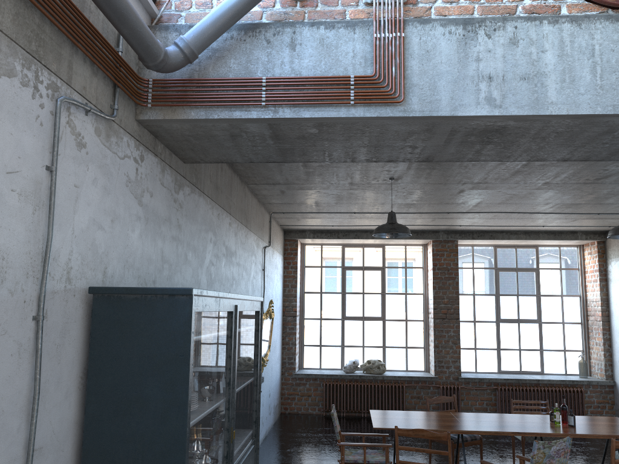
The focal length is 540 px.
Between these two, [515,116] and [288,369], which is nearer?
[515,116]

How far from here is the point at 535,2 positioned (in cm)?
359

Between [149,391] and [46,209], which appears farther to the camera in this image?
[149,391]

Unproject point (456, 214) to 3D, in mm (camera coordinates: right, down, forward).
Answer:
(2632, -308, 9585)

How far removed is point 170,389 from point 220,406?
3.04ft

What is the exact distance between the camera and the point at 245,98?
11.5 feet

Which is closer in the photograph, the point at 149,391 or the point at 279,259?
the point at 149,391

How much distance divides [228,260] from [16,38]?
13.8ft

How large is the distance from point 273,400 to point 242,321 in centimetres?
642

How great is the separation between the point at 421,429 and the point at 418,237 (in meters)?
6.46

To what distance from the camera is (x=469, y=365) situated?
1193cm

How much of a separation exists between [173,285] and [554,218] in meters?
7.84

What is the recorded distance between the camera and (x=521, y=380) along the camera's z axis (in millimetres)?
10976

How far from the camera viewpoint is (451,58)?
3461 millimetres

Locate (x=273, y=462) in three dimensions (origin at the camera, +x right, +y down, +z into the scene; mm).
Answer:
(-516, 3310, 7693)

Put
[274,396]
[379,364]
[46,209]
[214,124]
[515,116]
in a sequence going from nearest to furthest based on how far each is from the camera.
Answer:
1. [46,209]
2. [515,116]
3. [214,124]
4. [274,396]
5. [379,364]

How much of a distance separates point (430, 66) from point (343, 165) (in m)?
2.97

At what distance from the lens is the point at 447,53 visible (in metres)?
3.47

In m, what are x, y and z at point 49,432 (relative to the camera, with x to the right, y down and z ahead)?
(-1.24, 0.96, 2.56)

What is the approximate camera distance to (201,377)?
3.13m

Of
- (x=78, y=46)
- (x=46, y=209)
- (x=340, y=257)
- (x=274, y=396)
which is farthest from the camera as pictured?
(x=340, y=257)

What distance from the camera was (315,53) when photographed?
3536 mm

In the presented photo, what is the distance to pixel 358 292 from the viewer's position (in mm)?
12309
